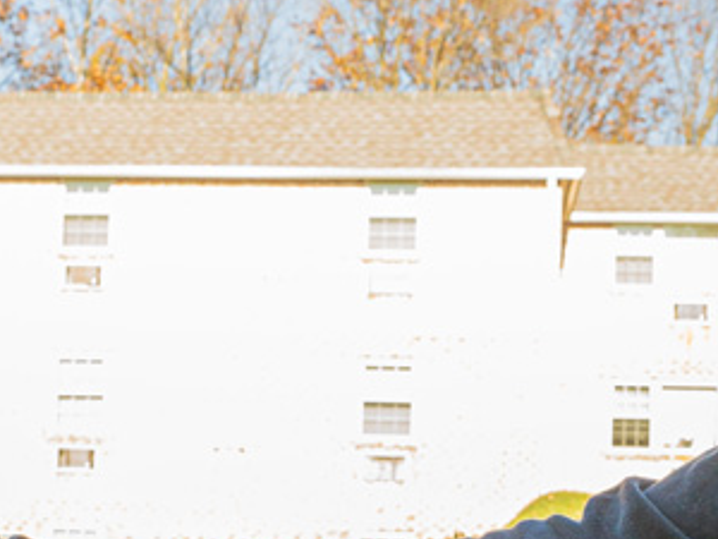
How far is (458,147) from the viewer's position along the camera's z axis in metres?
26.8

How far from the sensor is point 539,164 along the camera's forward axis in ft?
85.7

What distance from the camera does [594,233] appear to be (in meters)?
27.8

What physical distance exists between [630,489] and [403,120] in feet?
83.3

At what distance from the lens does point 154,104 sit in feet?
92.2

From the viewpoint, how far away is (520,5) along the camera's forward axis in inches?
1352

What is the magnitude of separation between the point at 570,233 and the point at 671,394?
3291 millimetres

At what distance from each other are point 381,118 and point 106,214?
5.00m

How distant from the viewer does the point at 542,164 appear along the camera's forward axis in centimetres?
2612

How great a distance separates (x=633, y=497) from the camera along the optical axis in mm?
2400

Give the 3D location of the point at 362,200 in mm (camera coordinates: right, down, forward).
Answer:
(75, -1175, 26994)

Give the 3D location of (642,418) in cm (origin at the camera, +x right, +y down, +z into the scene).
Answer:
(481, 251, 2694)

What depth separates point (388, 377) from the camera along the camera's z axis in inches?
1048

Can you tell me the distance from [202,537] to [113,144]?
22.2ft

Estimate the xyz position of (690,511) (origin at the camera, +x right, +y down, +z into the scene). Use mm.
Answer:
(481, 350, 2309)

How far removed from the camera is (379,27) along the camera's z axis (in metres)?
34.2
